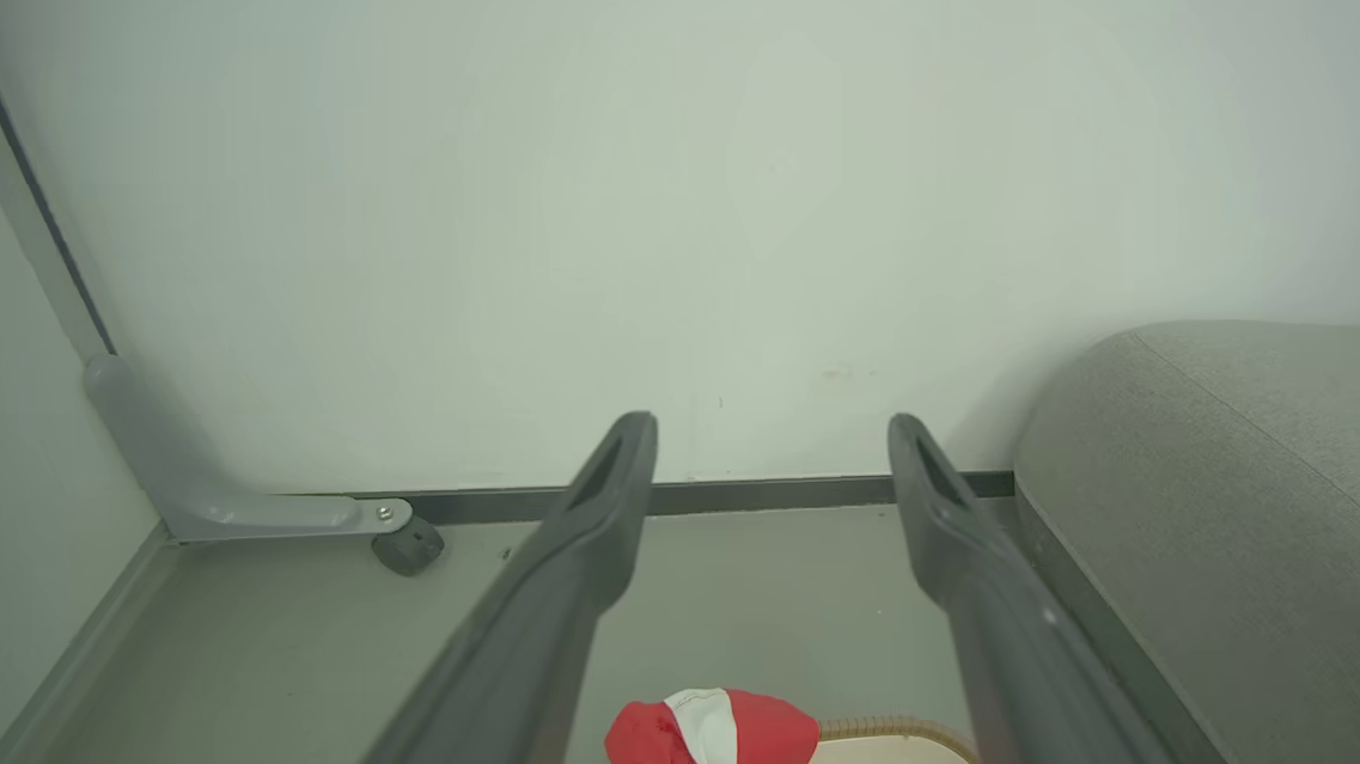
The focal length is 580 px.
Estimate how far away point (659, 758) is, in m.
0.351
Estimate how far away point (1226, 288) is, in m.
0.681
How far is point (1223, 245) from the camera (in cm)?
64.2
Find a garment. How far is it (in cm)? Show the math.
Location: (708, 751)
Endpoints: (607, 752), (812, 752)
Apparent span = 812 - 607 = 205 px
True span ≈ 13.6 cm
Distance = focal length · true span / apparent span = 580 · 13.6 / 205 = 38.5 cm
